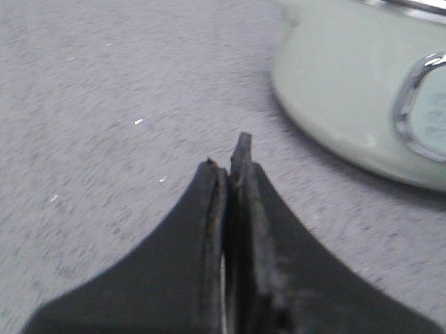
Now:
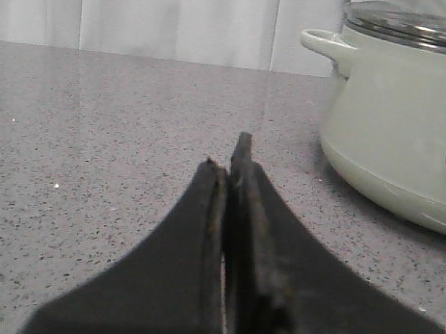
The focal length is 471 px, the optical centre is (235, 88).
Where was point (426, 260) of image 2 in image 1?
[368, 204]
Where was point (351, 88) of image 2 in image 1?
[300, 35]
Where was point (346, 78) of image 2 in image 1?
[295, 24]
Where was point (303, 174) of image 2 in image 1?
[257, 112]
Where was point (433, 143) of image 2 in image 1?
[380, 100]
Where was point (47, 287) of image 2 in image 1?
out of view
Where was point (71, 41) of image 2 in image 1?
out of view
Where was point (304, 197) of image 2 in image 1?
[256, 141]
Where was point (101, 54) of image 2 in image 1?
out of view
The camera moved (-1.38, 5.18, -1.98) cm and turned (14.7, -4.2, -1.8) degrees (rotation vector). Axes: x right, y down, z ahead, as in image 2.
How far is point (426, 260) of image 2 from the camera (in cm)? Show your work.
In image 1: (368, 204)
Lens distortion: small
Without the rotation = (368, 204) rotated by (-14.7, 4.2, 1.8) degrees = (417, 355)
Shift in y = 355 - 260 = 95 px
Pixels from centre = 355 - 88 = 267 px
Depth = (focal length × move down - pixels from centre × move ahead) / shift = (471 × 5.18 - 267 × (-1.98)) / 95 = (2439.78 - (-528.66)) / 95 = 2968.44 / 95 = 31.2 cm
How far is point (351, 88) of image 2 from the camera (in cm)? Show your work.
In image 1: (300, 35)
Lens distortion: small
Without the rotation = (300, 35) rotated by (-14.7, 4.2, 1.8) degrees = (336, 159)
Shift in y = 159 - 88 = 71 px
Pixels from centre = 159 - 88 = 71 px
Depth = (focal length × move down - pixels from centre × move ahead) / shift = (471 × 5.18 - 71 × (-1.98)) / 71 = (2439.78 - (-140.58)) / 71 = 2580.36 / 71 = 36.3 cm
